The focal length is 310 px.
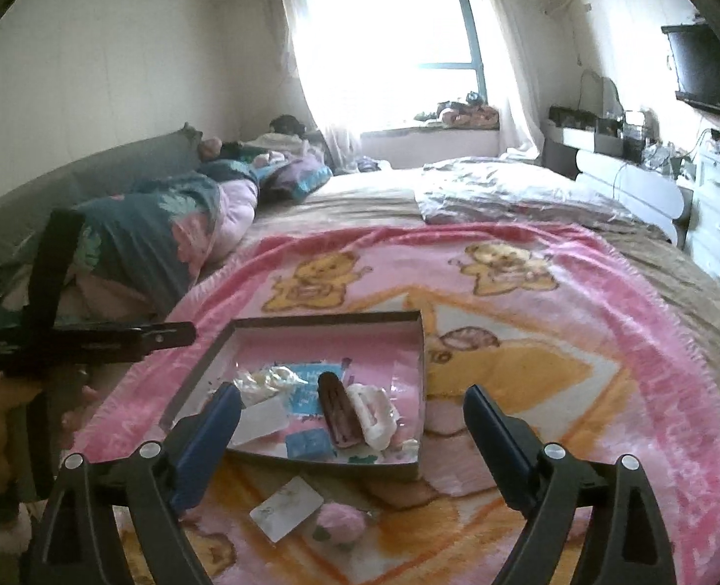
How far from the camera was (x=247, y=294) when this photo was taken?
607 mm

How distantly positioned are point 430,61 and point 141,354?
3.574m

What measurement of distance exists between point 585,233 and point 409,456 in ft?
2.266

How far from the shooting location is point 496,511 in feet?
0.627

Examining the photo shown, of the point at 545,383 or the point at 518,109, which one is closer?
the point at 545,383

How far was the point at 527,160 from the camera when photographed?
2.073 m

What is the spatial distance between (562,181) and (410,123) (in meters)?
1.869

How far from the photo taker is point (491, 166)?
1.408 metres

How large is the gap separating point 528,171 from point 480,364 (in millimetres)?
1390

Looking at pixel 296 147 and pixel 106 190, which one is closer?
pixel 106 190

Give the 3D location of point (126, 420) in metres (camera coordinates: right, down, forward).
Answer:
(-0.358, 0.192, 0.332)

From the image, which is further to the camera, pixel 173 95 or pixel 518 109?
pixel 518 109

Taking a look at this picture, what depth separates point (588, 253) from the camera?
1.709 feet

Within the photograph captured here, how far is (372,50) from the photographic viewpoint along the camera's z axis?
2462 mm

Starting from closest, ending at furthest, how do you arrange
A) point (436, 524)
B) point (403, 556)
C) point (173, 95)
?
1. point (403, 556)
2. point (436, 524)
3. point (173, 95)

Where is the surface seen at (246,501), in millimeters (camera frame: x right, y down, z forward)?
(-110, 203, 230)

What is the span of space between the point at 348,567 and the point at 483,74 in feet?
12.151

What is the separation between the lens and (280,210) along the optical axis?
4.025 feet

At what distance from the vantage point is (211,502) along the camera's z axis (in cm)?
22.7

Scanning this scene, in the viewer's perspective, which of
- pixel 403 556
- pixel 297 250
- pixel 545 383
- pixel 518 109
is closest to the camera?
pixel 403 556

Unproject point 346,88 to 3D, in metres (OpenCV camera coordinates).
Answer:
(-0.109, -1.891, 2.354)

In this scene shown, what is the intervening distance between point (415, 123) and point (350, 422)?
2.858m

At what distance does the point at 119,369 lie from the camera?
0.464 metres
